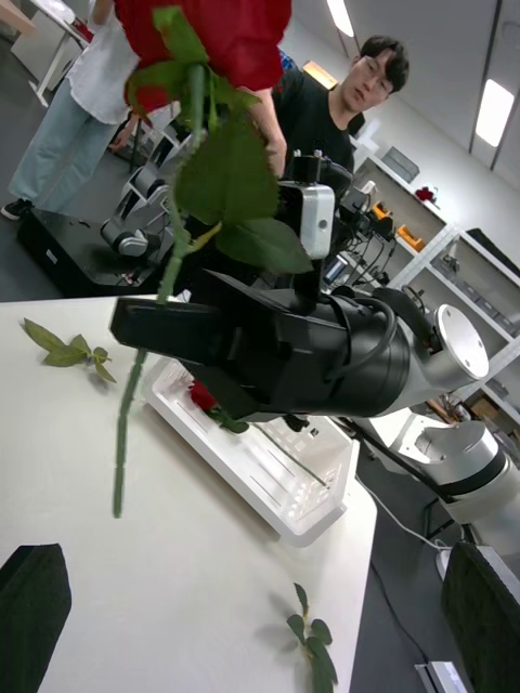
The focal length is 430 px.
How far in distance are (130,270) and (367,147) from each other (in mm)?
4479

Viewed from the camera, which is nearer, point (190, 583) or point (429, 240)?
point (190, 583)

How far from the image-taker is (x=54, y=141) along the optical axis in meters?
2.284

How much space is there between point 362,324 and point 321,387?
0.055 metres

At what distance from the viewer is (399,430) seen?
0.443 metres

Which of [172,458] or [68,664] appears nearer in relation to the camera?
[68,664]

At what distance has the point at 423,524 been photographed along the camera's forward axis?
2958mm

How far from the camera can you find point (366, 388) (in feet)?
0.913

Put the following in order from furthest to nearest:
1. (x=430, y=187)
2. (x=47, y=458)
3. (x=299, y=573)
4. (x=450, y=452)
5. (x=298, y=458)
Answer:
(x=430, y=187)
(x=298, y=458)
(x=299, y=573)
(x=47, y=458)
(x=450, y=452)

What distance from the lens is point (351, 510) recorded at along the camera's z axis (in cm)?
89.0

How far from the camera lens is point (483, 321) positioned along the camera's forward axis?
5.054m

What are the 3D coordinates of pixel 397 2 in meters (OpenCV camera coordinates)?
(1.241, -3.072, 3.743)

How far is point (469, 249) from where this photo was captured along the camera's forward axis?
5132 millimetres

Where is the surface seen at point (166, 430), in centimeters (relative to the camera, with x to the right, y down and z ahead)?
(-14.6, 13.4, 68.1)

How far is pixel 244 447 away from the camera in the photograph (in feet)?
2.545

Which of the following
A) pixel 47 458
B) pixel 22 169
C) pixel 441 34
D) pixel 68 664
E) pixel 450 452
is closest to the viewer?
pixel 68 664

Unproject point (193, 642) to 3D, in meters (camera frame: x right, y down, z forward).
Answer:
(-0.068, 0.316, 0.447)

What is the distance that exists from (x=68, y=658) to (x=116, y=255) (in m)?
2.329

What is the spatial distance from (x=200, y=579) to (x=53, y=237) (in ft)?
6.716

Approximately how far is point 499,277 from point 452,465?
212.18 inches

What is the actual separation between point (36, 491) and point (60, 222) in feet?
7.163

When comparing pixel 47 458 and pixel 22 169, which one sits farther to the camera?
pixel 22 169

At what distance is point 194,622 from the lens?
466mm
